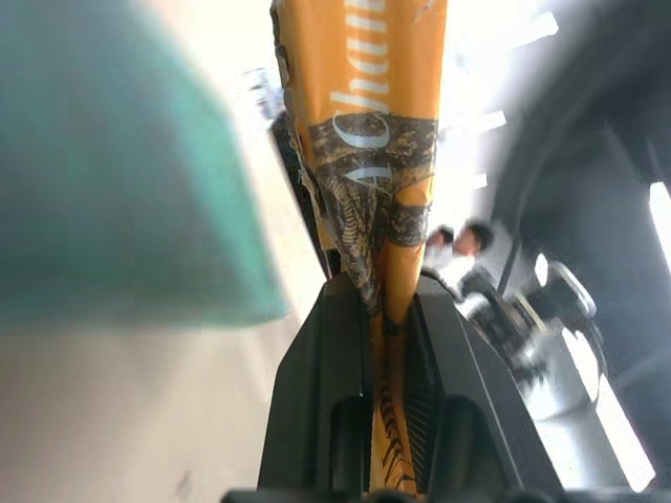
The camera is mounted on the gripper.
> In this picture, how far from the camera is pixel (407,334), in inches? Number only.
2.9
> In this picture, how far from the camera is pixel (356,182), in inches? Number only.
2.6
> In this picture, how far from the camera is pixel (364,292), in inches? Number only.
2.8
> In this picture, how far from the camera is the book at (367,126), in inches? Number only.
2.6
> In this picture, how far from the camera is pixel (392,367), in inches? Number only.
3.1
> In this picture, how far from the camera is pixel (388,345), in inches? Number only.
3.0
